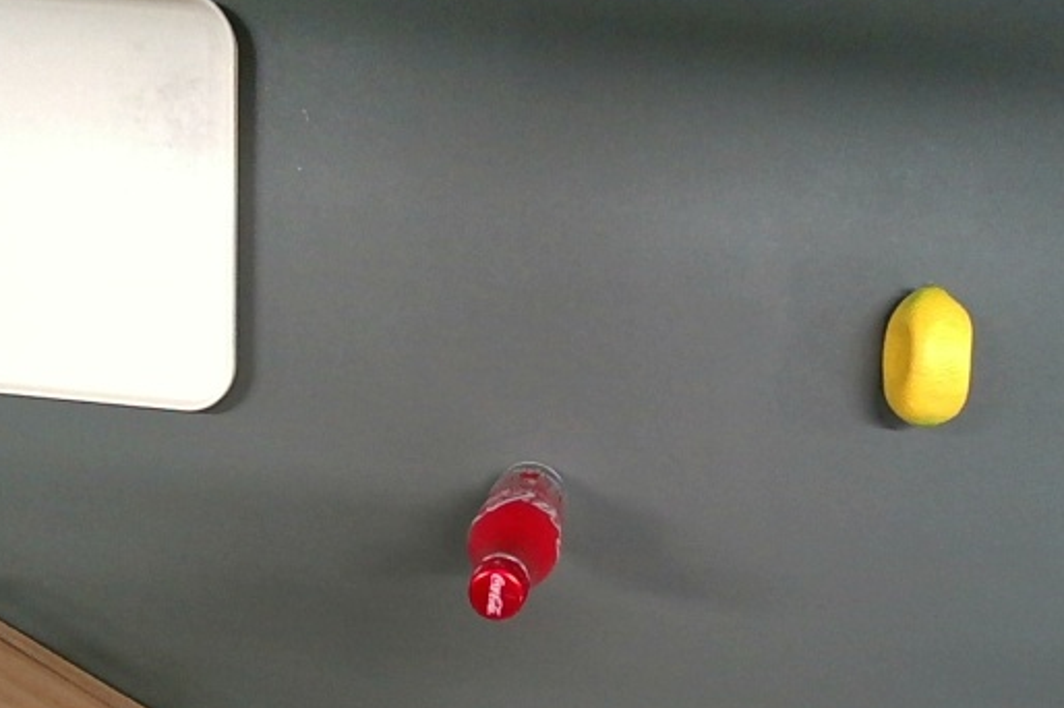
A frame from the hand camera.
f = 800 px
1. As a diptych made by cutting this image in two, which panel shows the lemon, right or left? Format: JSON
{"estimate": "right"}
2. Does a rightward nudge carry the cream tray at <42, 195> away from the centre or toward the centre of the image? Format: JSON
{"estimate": "toward the centre"}
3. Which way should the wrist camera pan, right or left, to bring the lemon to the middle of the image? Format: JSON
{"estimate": "right"}
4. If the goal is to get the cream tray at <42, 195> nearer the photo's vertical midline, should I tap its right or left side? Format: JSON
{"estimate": "left"}
